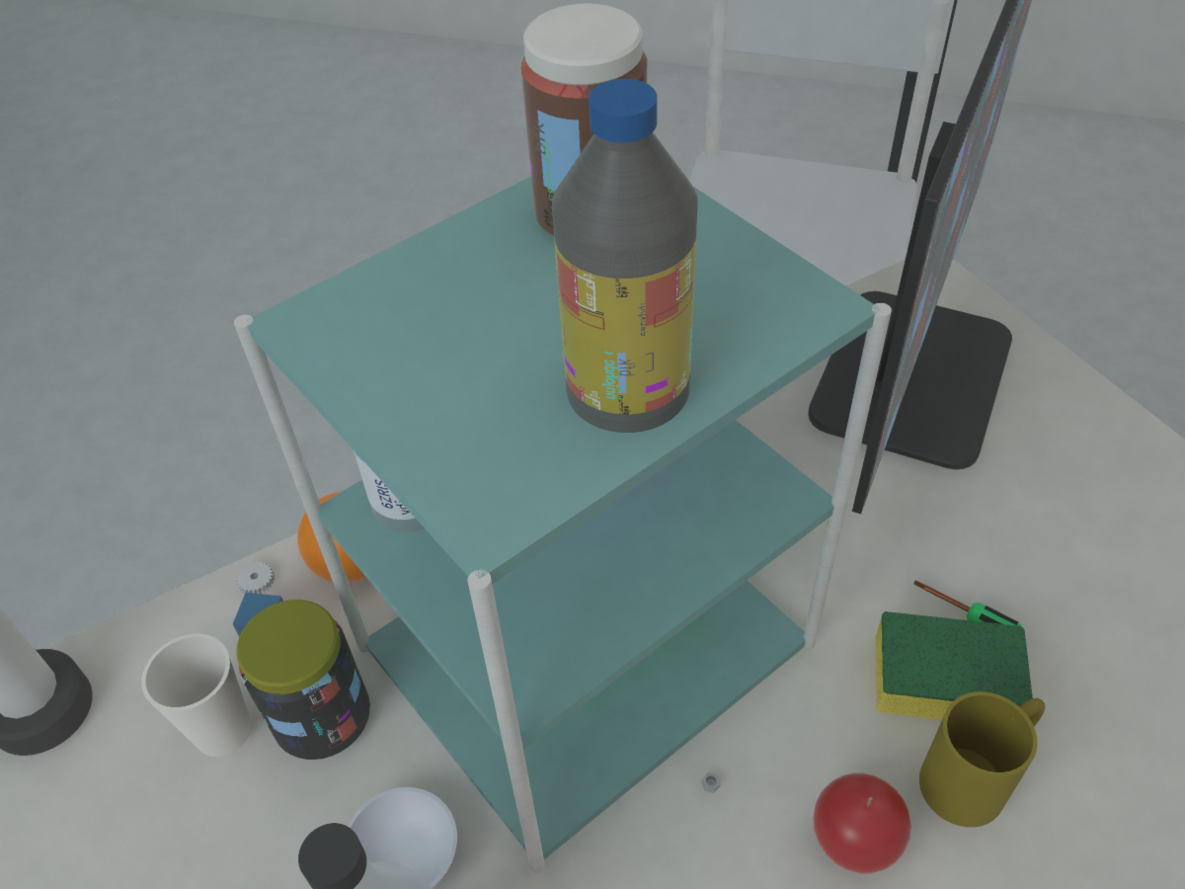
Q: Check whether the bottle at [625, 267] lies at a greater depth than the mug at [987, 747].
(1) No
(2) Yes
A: (1) No
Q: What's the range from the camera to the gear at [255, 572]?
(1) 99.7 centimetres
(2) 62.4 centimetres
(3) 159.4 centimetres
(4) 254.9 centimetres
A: (1) 99.7 centimetres
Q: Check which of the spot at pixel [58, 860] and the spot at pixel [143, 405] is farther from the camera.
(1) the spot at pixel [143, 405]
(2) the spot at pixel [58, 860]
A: (1) the spot at pixel [143, 405]
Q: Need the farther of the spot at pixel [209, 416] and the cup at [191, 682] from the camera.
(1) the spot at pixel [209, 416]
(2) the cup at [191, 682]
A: (1) the spot at pixel [209, 416]
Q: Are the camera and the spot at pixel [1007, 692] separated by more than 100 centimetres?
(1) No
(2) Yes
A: (1) No
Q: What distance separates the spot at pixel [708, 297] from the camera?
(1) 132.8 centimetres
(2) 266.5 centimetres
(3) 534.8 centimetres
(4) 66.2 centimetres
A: (4) 66.2 centimetres
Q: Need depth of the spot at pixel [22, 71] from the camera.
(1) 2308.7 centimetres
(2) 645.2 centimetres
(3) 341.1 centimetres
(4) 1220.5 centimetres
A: (3) 341.1 centimetres
